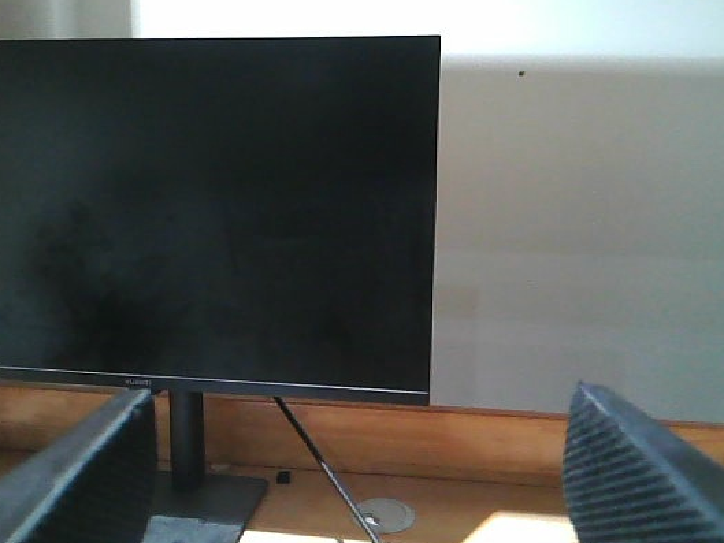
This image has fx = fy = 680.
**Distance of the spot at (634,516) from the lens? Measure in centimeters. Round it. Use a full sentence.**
The spot at (634,516) has a depth from the camera of 9 centimeters.

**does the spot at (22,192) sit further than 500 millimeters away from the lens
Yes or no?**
Yes.

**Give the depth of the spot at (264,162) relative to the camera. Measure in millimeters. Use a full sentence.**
The camera is separated from the spot at (264,162) by 593 millimeters.

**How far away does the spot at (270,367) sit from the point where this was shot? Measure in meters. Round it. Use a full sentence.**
The spot at (270,367) sits 0.62 meters from the camera.

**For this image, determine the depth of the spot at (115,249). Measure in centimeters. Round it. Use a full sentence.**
The distance from the camera to the spot at (115,249) is 63 centimeters.

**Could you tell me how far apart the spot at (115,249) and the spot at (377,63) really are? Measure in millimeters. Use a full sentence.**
distance from the spot at (115,249) to the spot at (377,63) is roughly 289 millimeters

